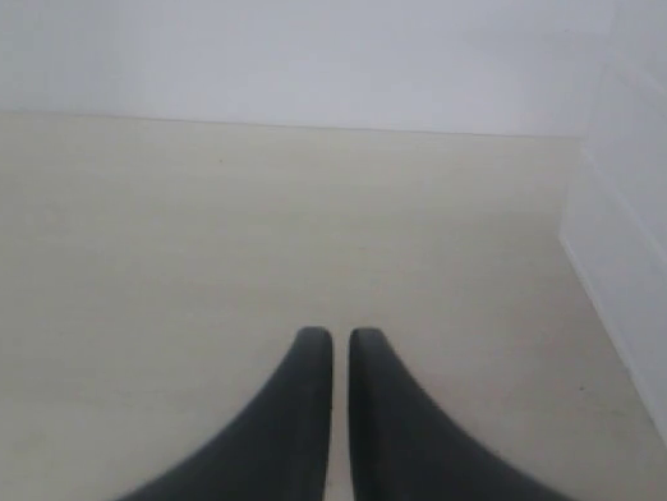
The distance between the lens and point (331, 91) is 50.3 cm.
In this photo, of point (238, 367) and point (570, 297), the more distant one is point (570, 297).
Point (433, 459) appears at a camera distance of 6.9 cm.
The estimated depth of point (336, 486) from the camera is 10.2 cm.
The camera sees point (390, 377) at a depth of 9.5 cm.
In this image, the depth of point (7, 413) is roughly 26.7 cm.
